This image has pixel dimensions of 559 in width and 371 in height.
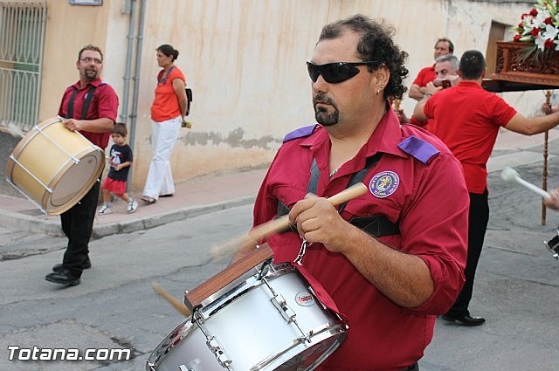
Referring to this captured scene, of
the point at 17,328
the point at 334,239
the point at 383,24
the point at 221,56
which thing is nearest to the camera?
the point at 334,239

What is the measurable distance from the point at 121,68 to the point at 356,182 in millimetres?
8039

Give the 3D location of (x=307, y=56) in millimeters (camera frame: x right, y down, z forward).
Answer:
(423, -1988, 12992)

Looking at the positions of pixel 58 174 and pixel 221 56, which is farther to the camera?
pixel 221 56

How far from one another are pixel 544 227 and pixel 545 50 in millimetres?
3679

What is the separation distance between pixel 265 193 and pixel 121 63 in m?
7.71

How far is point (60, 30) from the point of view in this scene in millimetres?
10734

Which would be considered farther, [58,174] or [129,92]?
[129,92]

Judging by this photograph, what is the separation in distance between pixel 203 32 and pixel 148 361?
8.91m

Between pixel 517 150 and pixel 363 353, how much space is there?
43.6 feet

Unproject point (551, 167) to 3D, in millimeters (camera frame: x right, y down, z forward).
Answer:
(4368, -294, 13562)

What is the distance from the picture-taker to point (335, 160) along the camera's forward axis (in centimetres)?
286

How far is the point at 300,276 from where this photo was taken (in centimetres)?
262

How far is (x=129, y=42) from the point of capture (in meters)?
10.3

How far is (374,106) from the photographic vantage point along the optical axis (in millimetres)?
2830

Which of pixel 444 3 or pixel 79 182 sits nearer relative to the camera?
pixel 79 182

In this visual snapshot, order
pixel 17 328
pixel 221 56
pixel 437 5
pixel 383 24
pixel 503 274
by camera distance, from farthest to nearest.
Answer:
pixel 437 5 > pixel 221 56 > pixel 503 274 > pixel 17 328 > pixel 383 24

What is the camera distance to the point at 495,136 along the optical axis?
620 cm

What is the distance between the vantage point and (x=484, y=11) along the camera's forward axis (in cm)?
1692

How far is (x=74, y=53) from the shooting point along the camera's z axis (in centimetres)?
1055

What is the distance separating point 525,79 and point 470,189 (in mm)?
1026

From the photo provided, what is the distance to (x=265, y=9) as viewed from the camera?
39.7ft

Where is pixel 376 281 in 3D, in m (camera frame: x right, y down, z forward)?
(0.29, 0.28, 2.48)
